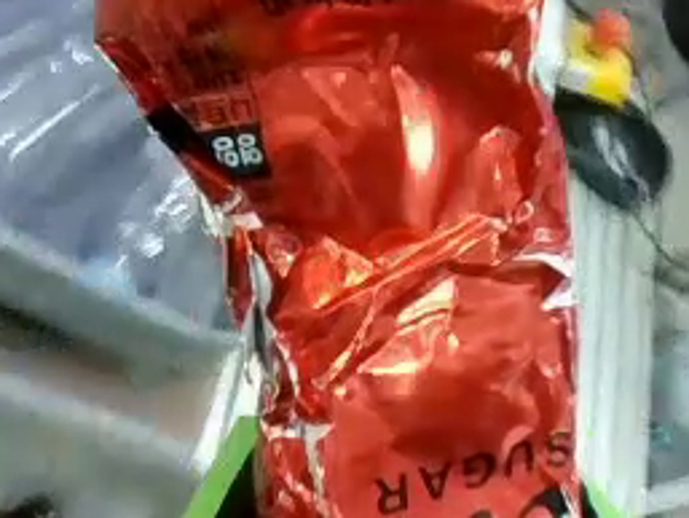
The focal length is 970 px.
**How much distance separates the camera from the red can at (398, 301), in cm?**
around 11.5 cm

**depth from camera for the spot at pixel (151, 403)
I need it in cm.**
around 48.3 cm

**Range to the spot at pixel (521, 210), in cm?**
around 11.7 cm

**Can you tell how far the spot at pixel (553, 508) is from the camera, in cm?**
around 11.4 cm

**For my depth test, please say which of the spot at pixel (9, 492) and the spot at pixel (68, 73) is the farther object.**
the spot at pixel (68, 73)

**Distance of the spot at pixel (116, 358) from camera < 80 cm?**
yes

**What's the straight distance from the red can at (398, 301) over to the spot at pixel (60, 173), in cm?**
around 41.1 cm

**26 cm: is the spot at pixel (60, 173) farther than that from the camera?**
yes

